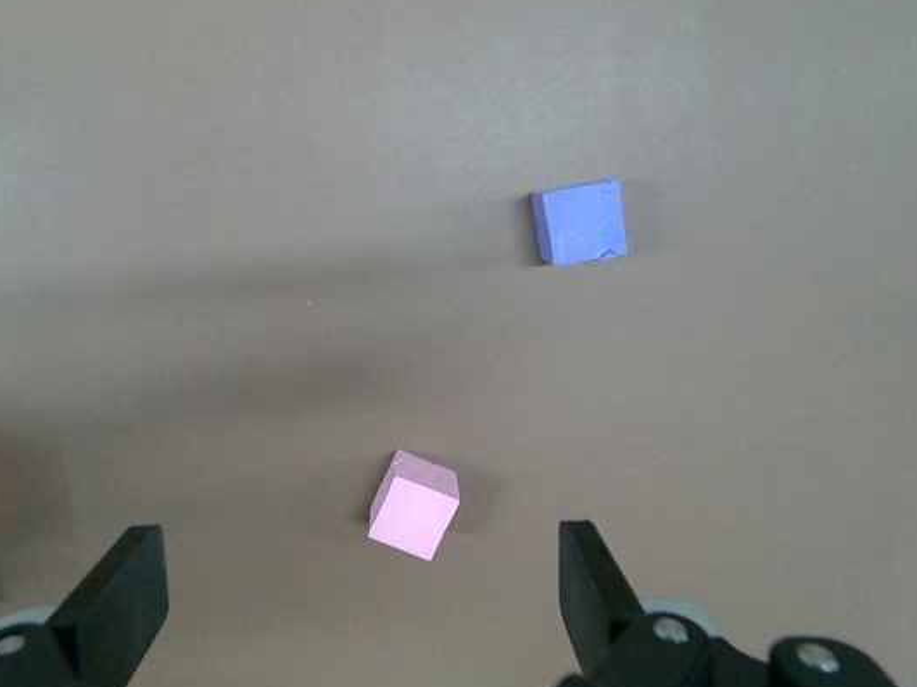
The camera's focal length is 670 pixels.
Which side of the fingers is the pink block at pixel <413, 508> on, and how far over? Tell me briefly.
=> Roughly 1.9 centimeters right.
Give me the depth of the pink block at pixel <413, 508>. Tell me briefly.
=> Close to 56.2 centimeters.
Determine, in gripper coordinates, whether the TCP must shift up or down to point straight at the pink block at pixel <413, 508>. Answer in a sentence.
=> Go down.
